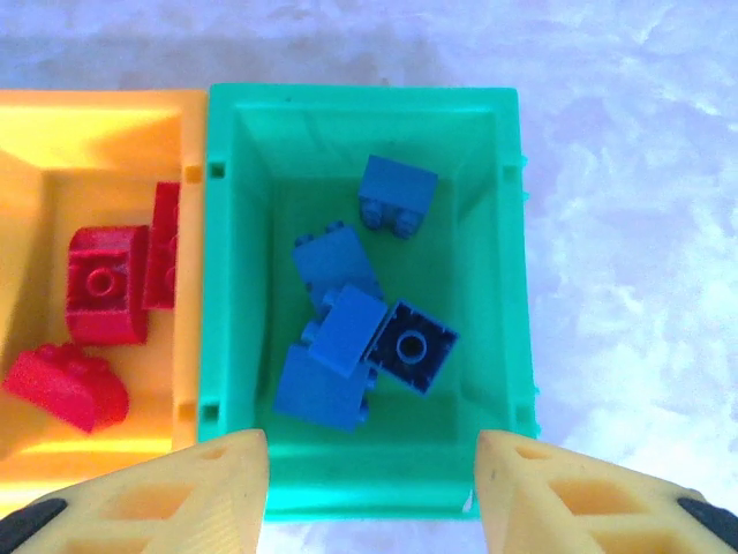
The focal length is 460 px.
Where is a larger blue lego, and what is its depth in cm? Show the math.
Position in the image: (339, 339)
Edge pixels: (322, 363), (362, 292)
Size in pixels = sqrt((362 - 322)^2 + (363 - 292)^2) = 81 px
Physical size: about 3.2 cm
Distance from the camera = focal length * physical size / size in pixels = 460 * 3.2 / 81 = 18.2 cm
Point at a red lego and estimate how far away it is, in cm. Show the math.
Position in the image: (106, 314)
Edge pixels: (106, 344), (107, 228)
Size in pixels = sqrt((107 - 106)^2 + (344 - 228)^2) = 116 px
Physical size: about 5.9 cm
Distance from the camera = focal length * physical size / size in pixels = 460 * 5.9 / 116 = 23.4 cm
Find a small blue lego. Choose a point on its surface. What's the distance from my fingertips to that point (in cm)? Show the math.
Where the fingertips would meet: at (372, 453), depth: about 9.3 cm
Small blue lego: at (396, 191), depth: about 20.0 cm
Forward = object depth - fingertip depth = 20.0 - 9.3 = 10.7 cm
Right of the fingertips: about 1.1 cm
Down from the fingertips: about -7.5 cm
Total distance = sqrt(forward^2 + right^2 + down^2) = sqrt(10.7^2 + 1.1^2 + (-7.5)^2) = 13.1 cm
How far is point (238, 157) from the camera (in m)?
0.18
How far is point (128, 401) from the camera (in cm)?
23.4
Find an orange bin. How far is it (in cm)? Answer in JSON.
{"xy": [85, 156], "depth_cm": 21.8}
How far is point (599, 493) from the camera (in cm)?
7.1
